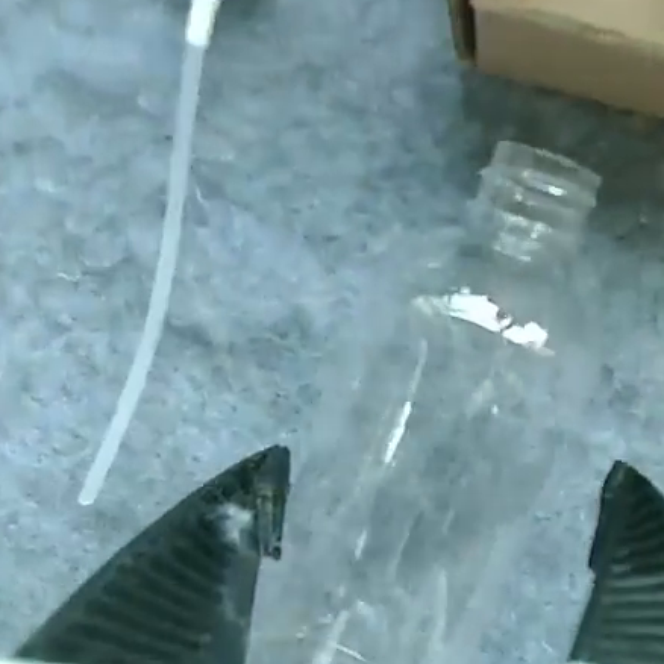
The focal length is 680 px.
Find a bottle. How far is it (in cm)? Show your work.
Position in the image: (432, 446)
Edges: (324, 396), (539, 489)
Size in pixels = √((539 - 324)² + (489 - 396)²) = 234 px
Actual size ≈ 4.7 cm
Distance from the camera = focal length · actual size / size in pixels = 680 · 4.7 / 234 = 13.7 cm
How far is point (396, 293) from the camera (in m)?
0.137
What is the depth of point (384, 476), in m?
0.134
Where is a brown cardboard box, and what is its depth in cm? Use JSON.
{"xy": [617, 41], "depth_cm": 8.6}
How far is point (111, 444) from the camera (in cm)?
15.5
